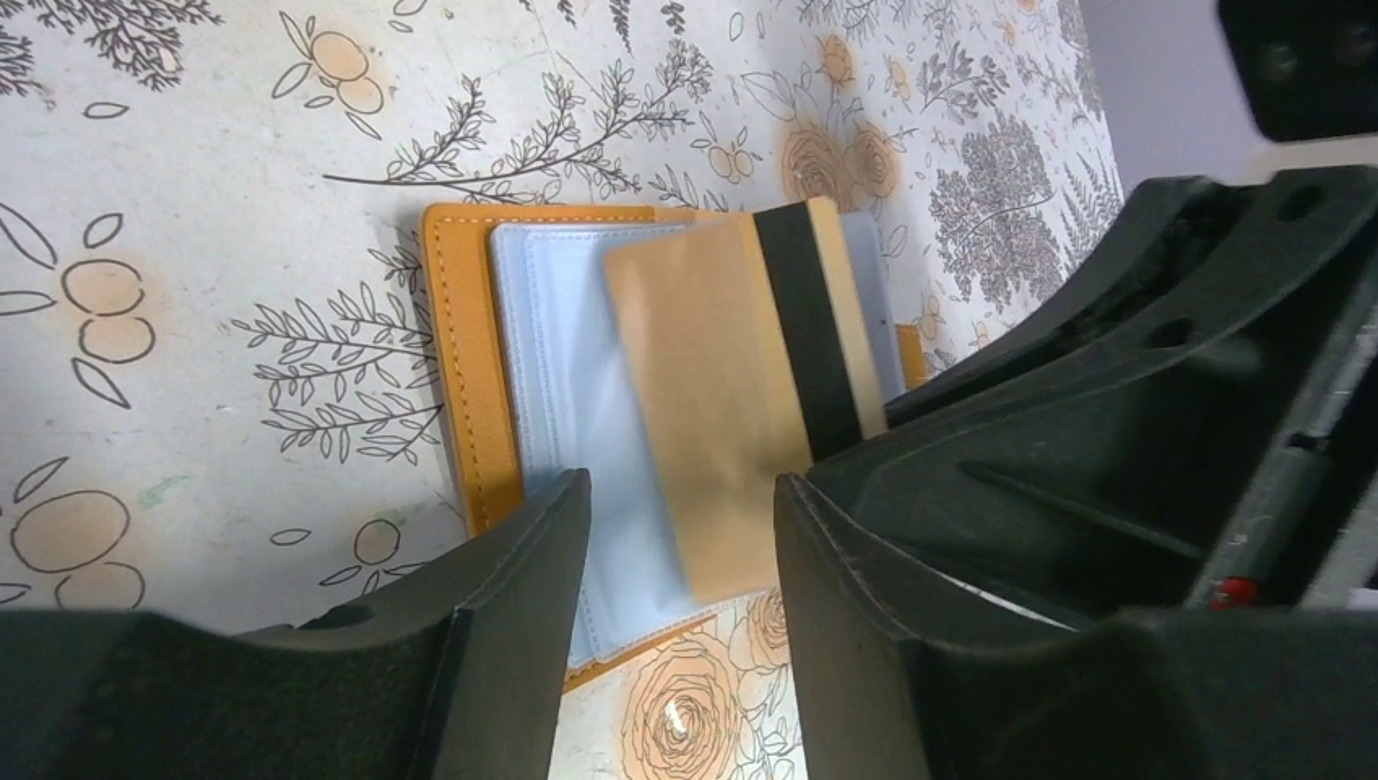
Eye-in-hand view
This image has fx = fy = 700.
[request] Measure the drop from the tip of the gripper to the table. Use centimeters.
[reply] The drop is 2.4 cm.
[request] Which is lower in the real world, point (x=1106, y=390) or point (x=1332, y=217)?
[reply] It's point (x=1106, y=390).
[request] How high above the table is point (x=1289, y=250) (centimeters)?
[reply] It's 12.0 cm up.
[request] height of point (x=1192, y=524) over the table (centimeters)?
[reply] It's 9.8 cm up.
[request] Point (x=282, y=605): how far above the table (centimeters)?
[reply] It's 0.0 cm up.
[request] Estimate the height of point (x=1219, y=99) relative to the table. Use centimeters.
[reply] Its height is 5.7 cm.
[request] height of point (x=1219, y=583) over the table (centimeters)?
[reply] Its height is 10.1 cm.
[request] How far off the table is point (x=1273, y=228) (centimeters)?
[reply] Its height is 11.8 cm.
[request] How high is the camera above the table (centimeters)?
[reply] It's 13.7 cm up.
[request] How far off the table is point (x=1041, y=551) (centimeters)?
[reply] Its height is 7.2 cm.
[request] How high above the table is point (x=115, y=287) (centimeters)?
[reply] It's 0.0 cm up.
